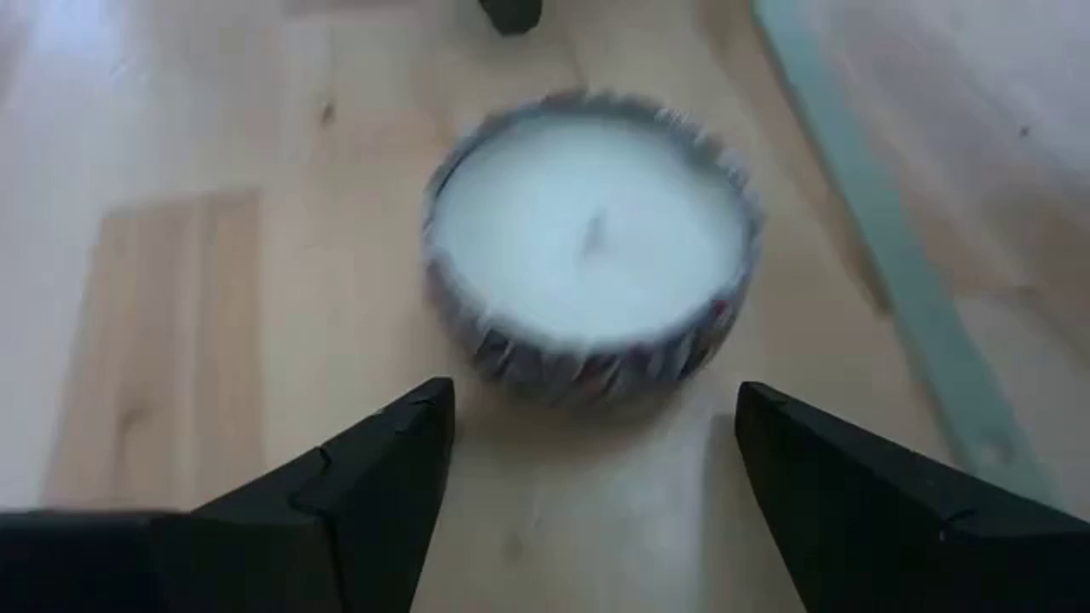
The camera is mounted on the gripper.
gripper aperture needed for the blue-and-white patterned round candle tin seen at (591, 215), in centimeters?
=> 5.6
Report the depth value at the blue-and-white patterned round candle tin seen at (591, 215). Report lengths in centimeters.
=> 9.7
